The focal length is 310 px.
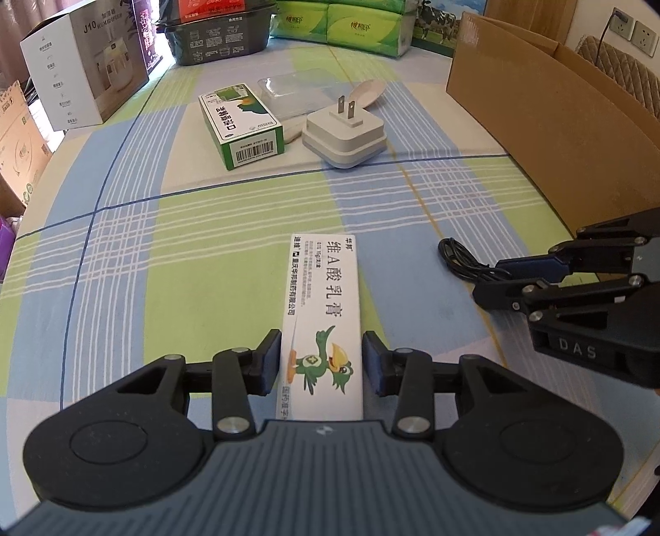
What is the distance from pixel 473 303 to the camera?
0.198 m

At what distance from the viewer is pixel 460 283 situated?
206 millimetres

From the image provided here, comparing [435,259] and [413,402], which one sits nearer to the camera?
[413,402]

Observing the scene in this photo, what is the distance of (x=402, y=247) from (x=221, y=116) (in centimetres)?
21.1

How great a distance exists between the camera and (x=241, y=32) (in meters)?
0.395

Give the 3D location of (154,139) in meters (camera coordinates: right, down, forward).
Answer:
(-0.201, -0.144, 0.296)

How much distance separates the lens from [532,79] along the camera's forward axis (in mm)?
219

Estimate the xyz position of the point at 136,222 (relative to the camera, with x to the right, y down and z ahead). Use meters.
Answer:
(-0.165, -0.035, 0.227)

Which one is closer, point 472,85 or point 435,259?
point 435,259

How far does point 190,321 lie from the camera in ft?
0.603

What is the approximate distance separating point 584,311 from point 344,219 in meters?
0.178

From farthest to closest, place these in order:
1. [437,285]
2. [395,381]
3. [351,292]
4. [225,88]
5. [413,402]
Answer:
[225,88]
[437,285]
[351,292]
[395,381]
[413,402]

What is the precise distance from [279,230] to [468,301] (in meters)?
0.147

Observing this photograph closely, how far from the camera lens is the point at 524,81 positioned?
23.1 cm

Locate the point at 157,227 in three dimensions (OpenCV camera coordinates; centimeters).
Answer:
(-14.0, -2.9, 22.4)

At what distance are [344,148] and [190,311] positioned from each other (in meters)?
0.180

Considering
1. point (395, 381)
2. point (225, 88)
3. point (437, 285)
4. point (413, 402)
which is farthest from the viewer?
point (225, 88)

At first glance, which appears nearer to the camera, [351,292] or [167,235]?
[351,292]

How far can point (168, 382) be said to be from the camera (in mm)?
73

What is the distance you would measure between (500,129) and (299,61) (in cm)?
32.7

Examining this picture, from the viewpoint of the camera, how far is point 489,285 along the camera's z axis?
6.78 inches

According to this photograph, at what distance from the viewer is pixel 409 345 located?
18.1 cm

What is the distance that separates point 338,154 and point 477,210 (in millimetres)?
132
